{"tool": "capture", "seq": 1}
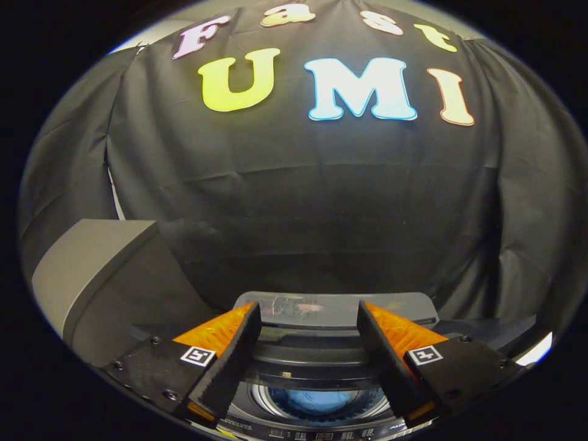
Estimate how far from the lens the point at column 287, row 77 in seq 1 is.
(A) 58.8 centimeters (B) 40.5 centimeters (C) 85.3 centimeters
B
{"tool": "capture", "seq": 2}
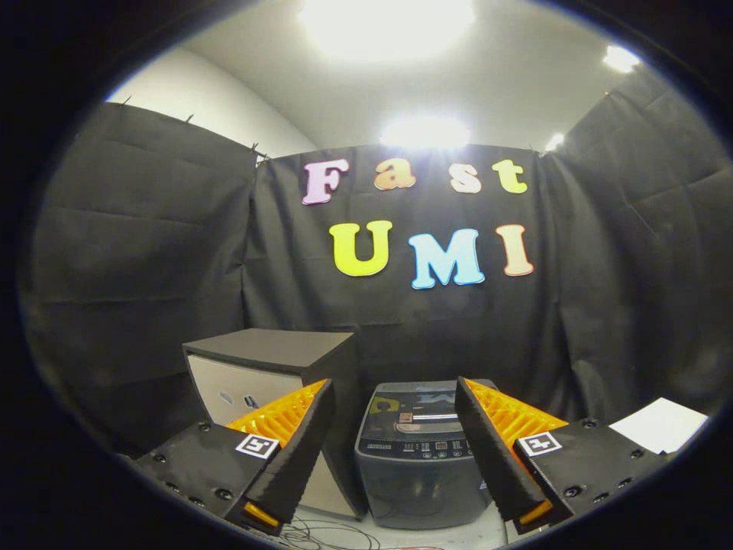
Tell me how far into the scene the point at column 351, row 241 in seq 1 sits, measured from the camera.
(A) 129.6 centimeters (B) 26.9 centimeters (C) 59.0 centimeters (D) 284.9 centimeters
C
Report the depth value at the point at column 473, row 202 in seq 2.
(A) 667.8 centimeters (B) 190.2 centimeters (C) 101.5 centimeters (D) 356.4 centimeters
C
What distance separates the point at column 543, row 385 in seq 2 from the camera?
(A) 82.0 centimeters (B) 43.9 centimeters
A
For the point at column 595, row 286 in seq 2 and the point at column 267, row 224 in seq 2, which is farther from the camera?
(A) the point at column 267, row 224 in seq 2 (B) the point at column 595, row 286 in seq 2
A
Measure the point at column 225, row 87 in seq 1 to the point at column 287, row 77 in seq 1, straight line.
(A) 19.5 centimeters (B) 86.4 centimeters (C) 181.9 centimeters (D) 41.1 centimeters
A
